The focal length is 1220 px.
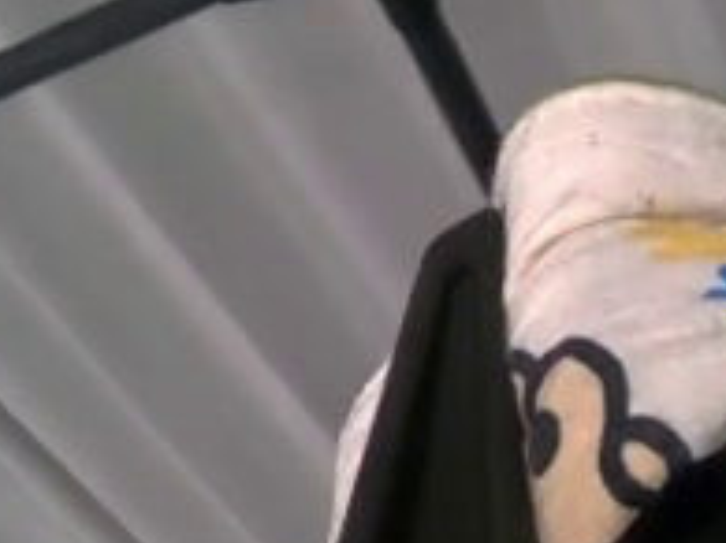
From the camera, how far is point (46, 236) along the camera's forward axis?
1.395 metres

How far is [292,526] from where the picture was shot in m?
1.671

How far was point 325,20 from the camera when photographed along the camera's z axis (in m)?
1.202

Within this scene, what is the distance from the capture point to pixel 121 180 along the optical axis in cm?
134.3

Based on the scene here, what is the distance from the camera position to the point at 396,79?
1.221 m

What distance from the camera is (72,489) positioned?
1676 millimetres

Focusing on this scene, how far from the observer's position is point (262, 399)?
60.48 inches

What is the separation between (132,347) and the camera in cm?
149.2
